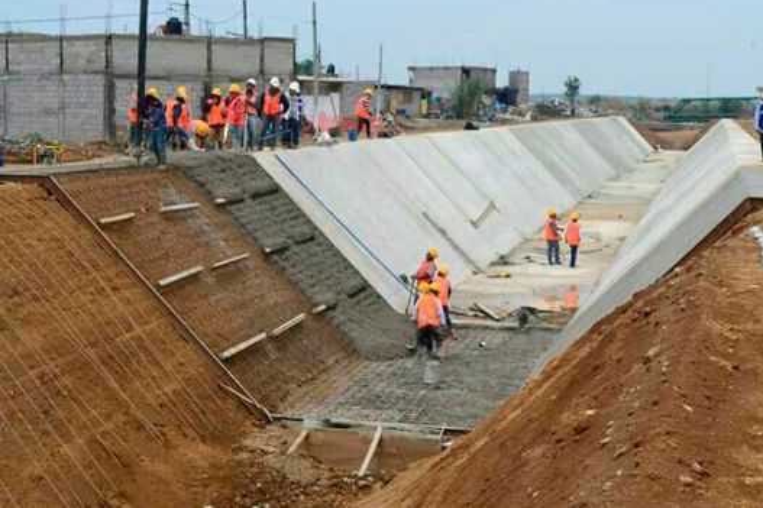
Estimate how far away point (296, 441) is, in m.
13.02
